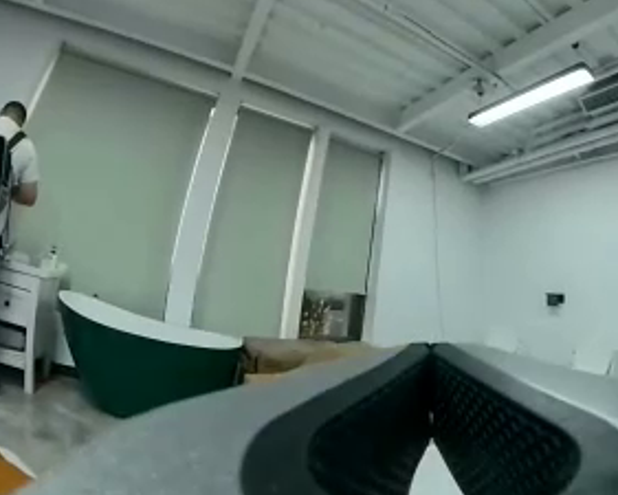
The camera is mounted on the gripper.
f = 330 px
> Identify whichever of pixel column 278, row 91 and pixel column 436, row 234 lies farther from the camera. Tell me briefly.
Probably pixel column 436, row 234.
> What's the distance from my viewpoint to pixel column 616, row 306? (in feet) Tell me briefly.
It's about 7.5ft away.
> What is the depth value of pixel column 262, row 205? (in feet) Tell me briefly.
About 11.2ft from the camera.
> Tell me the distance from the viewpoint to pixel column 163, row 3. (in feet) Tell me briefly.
I'd estimate 8.0ft.
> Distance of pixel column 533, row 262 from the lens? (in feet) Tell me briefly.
10.7ft from the camera.
